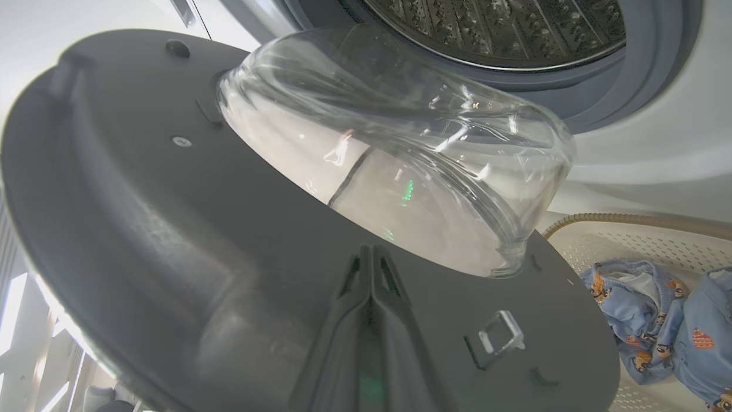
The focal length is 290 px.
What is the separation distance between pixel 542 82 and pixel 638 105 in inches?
5.72

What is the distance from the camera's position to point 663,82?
15.8 cm

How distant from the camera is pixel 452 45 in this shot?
1.319ft

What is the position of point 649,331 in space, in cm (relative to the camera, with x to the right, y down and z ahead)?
(35.9, 15.9, 35.0)

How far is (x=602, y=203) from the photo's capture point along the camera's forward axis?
0.371 m

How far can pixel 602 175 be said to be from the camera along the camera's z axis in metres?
0.307

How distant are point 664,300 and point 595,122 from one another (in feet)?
0.929

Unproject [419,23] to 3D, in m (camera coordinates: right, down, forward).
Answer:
(0.075, -0.259, 0.403)

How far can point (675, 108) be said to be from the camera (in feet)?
0.572

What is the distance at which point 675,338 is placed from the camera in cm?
32.6

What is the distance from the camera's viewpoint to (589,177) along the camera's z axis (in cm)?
32.5

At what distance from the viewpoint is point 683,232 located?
0.312m

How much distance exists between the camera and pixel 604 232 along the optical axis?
410mm

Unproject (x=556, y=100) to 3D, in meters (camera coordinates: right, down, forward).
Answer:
(0.190, -0.105, 0.285)

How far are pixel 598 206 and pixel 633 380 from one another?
24.5cm

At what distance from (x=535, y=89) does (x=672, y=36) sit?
0.672ft

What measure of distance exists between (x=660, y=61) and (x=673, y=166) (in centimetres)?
13.6
